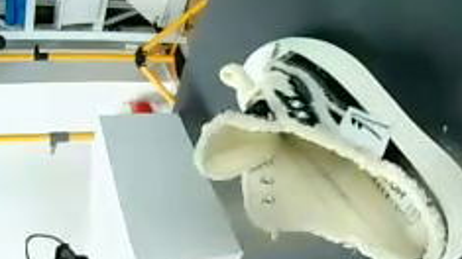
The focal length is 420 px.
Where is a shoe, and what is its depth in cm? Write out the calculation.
Location: (335, 171)
Endpoints: (272, 236), (397, 106)
Apparent size = sqrt((397 - 272)^2 + (236 - 106)^2) = 180 px
Actual size ≈ 12.4 cm
Depth = focal length * actual size / apparent size = 420 * 12.4 / 180 = 28.9 cm
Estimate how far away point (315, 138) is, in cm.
25.1
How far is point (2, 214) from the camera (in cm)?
157.0
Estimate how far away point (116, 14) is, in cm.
244.0
